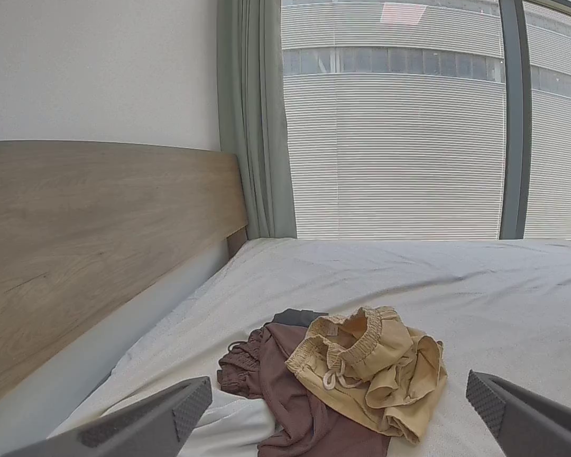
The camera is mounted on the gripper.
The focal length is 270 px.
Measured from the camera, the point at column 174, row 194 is 90.6 cm away.
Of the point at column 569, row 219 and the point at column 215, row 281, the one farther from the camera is the point at column 569, row 219.
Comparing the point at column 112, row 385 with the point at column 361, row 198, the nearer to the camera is the point at column 112, row 385.
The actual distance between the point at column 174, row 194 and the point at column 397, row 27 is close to 152.1 cm.
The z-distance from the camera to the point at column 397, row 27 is 131.8 cm.
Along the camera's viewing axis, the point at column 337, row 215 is 158.4 cm out.
